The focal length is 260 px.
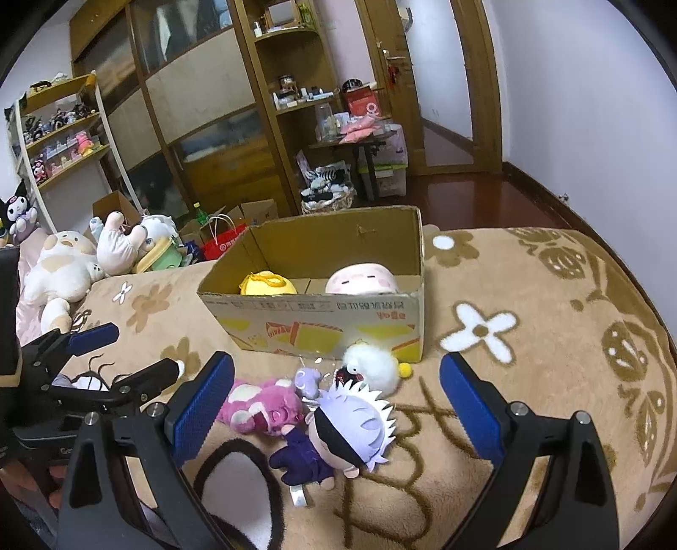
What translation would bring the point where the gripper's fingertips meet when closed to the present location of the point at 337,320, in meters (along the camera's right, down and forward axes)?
(-0.001, -0.001, 0.108)

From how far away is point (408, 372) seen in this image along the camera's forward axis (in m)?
0.25

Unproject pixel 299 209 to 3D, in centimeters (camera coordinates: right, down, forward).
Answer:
(-21.2, -39.9, 141.5)

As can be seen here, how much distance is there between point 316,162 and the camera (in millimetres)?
1452

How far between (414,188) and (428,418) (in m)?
1.71

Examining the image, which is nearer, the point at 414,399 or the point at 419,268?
the point at 414,399

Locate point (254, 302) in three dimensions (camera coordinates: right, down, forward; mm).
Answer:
(-81, 21, 248)

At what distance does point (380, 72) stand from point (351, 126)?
0.80 meters

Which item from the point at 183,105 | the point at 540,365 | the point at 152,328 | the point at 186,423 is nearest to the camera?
the point at 186,423

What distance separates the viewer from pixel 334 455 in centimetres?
17.8

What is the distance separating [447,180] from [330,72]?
3.658ft

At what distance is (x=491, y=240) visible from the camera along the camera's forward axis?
1.226 ft

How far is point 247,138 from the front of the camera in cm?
123.5

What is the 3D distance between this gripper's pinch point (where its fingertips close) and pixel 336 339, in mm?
135

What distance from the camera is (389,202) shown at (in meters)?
1.53

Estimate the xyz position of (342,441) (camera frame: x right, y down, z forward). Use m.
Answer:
(0.004, 0.128, 0.180)

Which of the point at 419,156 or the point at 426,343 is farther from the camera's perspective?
the point at 419,156

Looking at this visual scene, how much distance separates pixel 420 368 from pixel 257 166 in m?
1.41

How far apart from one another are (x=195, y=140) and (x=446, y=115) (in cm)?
171.1

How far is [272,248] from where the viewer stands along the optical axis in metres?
0.38

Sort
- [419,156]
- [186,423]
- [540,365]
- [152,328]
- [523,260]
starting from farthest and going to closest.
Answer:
1. [419,156]
2. [152,328]
3. [523,260]
4. [540,365]
5. [186,423]

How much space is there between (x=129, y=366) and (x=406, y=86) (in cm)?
198.6

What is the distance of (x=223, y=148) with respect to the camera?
4.194 feet

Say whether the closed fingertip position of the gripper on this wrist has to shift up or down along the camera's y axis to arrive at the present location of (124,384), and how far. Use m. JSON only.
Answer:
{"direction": "down", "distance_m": 0.022}

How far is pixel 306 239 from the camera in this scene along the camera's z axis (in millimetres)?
361

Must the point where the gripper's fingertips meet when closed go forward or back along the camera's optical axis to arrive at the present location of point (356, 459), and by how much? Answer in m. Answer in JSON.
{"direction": "forward", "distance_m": 0.046}

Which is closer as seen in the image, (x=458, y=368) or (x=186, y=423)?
(x=186, y=423)
